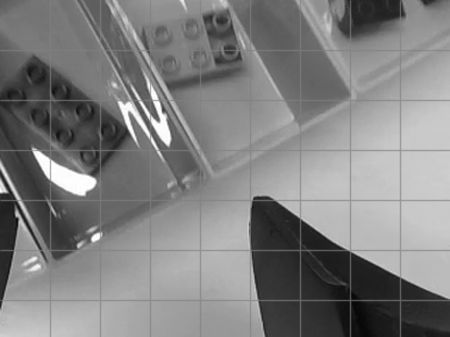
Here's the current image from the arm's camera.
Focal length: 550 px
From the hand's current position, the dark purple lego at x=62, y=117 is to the left.
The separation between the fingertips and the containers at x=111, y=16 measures 4.6 in.
